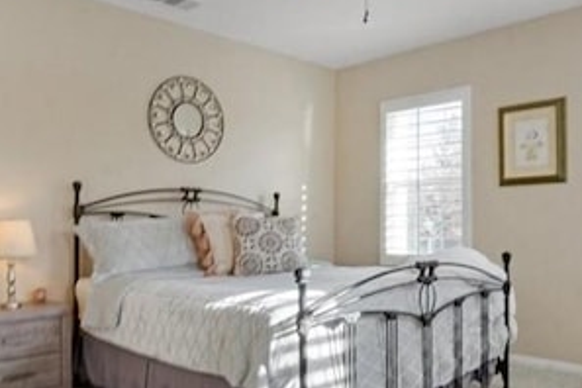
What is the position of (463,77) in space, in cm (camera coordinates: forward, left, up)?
(521, -150, 98)

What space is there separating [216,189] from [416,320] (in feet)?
8.62

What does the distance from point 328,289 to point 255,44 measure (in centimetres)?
320

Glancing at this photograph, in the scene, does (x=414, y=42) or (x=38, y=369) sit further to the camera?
(x=414, y=42)

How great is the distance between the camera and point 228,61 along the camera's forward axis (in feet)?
17.7

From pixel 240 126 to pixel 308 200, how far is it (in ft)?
3.44

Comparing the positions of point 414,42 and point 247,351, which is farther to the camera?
point 414,42

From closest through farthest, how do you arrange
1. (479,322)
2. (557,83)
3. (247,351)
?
(247,351) < (479,322) < (557,83)

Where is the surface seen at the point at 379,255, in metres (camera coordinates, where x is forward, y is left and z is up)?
(5.77, -0.88, -0.62)

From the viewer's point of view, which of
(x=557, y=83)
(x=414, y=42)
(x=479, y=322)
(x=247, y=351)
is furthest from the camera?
(x=414, y=42)

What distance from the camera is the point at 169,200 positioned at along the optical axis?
490cm

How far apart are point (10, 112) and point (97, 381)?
187 cm

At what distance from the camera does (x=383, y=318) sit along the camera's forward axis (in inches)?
112

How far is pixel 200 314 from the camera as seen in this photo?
290 centimetres

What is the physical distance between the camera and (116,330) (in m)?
3.63

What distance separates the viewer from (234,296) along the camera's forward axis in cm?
291

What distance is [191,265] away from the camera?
4.25m

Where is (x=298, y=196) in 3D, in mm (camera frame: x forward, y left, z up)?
(5862, -89, -52)

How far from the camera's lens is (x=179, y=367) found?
3.12 metres

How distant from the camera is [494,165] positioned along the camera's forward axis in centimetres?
493

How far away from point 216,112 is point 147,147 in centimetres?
74

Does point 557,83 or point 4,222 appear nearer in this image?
point 4,222

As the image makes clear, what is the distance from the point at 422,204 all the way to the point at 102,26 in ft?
9.82
